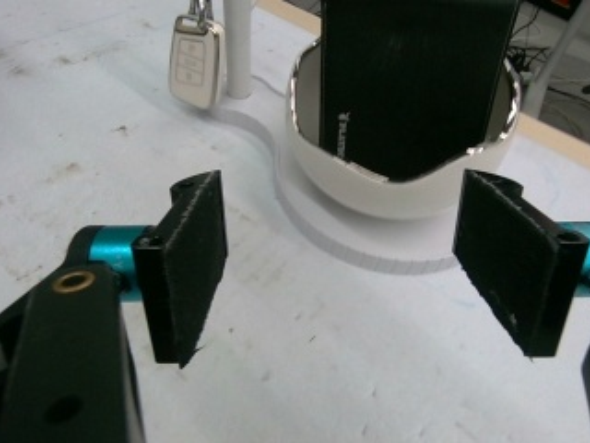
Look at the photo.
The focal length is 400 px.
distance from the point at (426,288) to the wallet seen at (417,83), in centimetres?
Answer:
12.1 centimetres or so.
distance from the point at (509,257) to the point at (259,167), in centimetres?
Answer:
23.1 centimetres or so.
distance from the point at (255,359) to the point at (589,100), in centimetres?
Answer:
194.5 centimetres or so.
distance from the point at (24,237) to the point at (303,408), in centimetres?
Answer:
19.3 centimetres or so.
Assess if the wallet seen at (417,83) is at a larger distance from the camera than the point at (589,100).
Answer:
No
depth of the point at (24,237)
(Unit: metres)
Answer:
Roughly 0.246 metres from the viewpoint.
